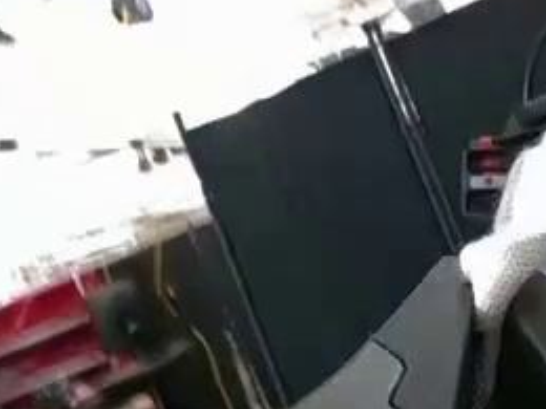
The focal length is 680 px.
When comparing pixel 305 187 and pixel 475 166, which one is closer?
pixel 475 166

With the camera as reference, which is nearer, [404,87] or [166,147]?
[404,87]

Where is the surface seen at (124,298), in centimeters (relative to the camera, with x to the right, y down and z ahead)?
(-76.5, 50.4, 397.8)

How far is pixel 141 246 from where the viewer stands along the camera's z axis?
393.3cm

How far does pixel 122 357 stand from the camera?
13.002 ft

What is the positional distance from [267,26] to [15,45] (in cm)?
113.6

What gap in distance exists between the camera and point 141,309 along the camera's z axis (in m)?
3.952

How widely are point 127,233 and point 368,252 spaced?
2577 mm

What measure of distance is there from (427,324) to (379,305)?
1.505 meters

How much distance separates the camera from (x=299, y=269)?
1628 millimetres

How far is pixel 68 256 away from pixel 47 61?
1.087m

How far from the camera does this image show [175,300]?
3.889 metres

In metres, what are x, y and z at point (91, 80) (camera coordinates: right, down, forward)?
(-0.846, -0.604, 3.514)

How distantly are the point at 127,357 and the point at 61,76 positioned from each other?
1522mm

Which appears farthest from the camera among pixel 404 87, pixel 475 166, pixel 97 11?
pixel 97 11

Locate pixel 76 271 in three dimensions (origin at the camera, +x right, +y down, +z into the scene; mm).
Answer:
(-1018, 353, 4009)

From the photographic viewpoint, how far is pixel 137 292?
12.989 ft

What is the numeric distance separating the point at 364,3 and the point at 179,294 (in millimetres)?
1831

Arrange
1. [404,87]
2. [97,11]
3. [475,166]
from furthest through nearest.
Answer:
[97,11] → [404,87] → [475,166]

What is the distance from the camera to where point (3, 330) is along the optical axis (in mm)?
3948

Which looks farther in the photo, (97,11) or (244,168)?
(97,11)

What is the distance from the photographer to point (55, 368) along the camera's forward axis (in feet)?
12.936

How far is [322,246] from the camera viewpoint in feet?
5.258
